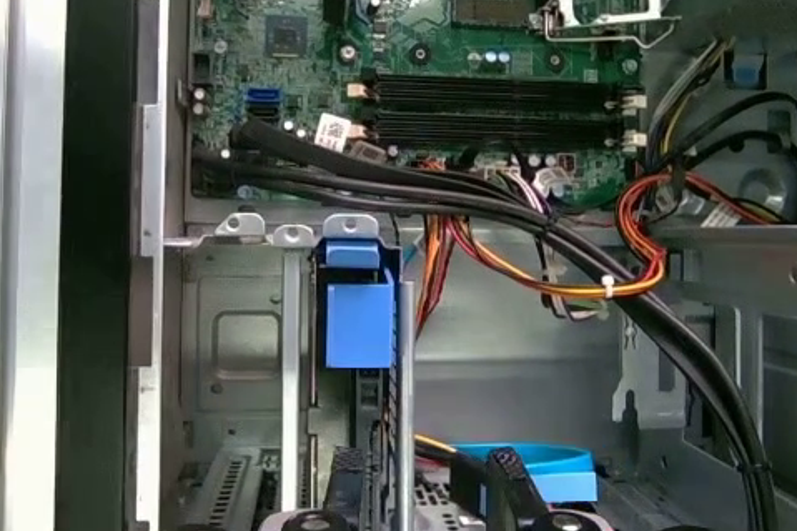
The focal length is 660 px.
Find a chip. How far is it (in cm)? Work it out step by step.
Position in the image: (283, 32)
Edges: (286, 15), (286, 57)
Size in the image = 57 − 15 = 42 px
True size ≈ 2.2 cm
Depth = focal length × true size / size in the image = 660 × 2.2 / 42 = 34.6 cm
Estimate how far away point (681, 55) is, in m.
0.378
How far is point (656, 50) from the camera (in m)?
0.377
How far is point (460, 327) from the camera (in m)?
0.368
